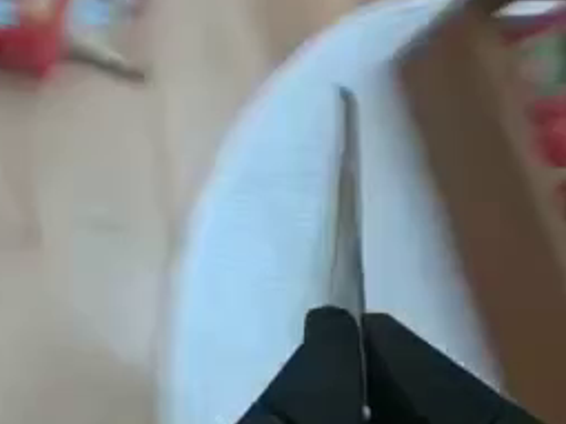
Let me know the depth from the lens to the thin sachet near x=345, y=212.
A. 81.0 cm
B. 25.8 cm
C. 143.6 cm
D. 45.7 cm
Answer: B
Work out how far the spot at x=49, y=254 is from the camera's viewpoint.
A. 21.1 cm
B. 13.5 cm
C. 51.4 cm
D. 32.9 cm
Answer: A
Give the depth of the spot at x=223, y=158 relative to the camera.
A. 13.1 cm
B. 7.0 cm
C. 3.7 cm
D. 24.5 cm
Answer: D
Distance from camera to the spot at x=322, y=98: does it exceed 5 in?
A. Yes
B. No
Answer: A
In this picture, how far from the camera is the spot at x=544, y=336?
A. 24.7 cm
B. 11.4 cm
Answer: A
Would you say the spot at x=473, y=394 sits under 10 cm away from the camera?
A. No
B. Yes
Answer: B
